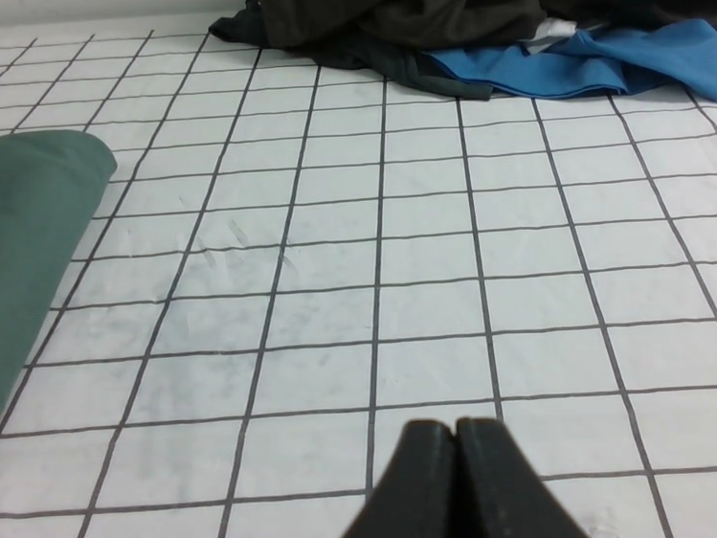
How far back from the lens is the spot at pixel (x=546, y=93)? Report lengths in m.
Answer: 0.533 m
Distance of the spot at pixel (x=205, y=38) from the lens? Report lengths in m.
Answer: 0.685 m
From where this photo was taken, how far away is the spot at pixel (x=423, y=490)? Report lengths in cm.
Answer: 9.3 cm
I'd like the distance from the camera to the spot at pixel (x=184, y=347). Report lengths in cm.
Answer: 37.5 cm
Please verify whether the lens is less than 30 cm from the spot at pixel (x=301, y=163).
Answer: no
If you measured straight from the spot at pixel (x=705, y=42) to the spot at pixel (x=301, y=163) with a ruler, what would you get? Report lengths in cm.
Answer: 26.6 cm
